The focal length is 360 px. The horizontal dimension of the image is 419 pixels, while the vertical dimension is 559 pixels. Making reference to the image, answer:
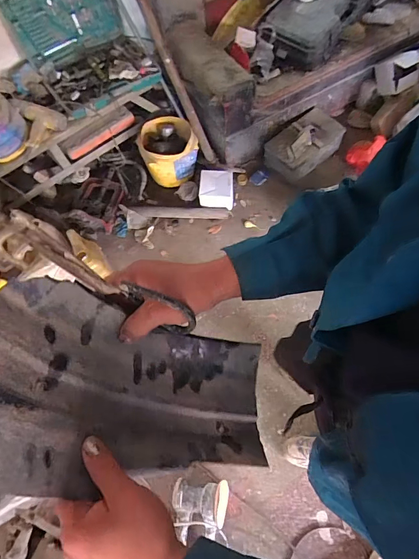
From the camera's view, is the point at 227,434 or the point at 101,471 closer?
the point at 101,471

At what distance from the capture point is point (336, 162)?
69.20 inches

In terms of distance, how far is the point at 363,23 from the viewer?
1742mm

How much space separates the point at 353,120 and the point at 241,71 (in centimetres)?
71.8

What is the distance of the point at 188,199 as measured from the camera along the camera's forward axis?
180.1 cm

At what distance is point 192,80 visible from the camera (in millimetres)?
1616

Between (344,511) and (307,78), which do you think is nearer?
(344,511)

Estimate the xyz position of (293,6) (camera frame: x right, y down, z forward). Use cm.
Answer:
(36.2, -117.5, 156.3)

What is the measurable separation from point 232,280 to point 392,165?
8.73 inches

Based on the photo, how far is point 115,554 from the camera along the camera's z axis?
307mm

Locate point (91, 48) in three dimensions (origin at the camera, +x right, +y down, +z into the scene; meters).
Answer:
(-0.539, -1.053, 1.671)

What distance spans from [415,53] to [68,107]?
169.0cm

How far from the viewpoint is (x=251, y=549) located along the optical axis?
4.061 feet

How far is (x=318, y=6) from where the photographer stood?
1591 mm

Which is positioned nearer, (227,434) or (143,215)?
(227,434)

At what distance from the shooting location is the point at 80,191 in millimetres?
1817

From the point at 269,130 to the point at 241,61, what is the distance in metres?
0.335

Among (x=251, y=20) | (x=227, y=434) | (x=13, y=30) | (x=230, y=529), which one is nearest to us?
(x=227, y=434)

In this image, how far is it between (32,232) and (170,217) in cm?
62.1

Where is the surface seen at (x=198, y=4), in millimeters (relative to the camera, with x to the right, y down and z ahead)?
(-47, -1242, 1646)

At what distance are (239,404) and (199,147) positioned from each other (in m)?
1.469

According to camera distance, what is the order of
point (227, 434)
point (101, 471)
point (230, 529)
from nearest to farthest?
point (101, 471)
point (227, 434)
point (230, 529)

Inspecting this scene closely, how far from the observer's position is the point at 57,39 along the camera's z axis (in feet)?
5.196
